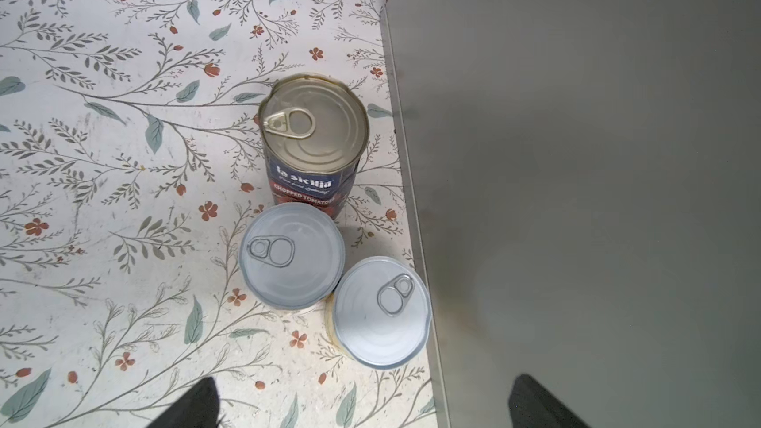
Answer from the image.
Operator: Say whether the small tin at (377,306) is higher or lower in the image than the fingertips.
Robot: higher
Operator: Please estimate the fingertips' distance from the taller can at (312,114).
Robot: 0.166 m
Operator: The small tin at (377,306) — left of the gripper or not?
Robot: nope
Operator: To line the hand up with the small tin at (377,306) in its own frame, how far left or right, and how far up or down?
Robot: right by 0.012 m, down by 0.061 m
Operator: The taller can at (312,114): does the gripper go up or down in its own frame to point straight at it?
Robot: up
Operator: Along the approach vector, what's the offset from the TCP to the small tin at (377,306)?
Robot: 0.108 m
